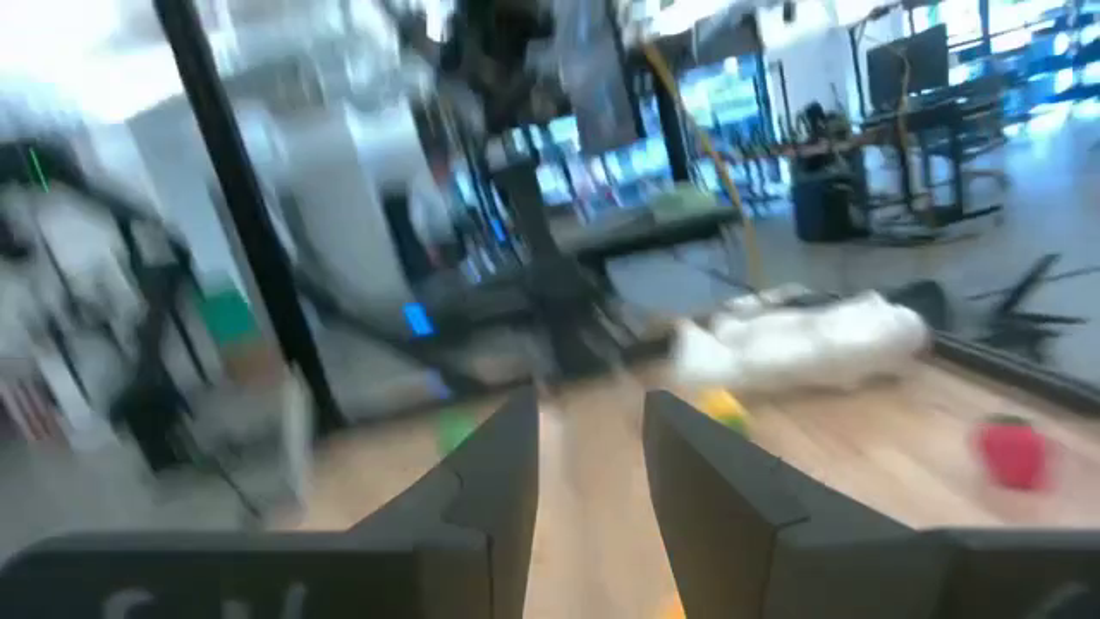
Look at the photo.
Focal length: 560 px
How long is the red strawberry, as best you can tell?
46 mm.
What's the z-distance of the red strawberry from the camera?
367 mm.
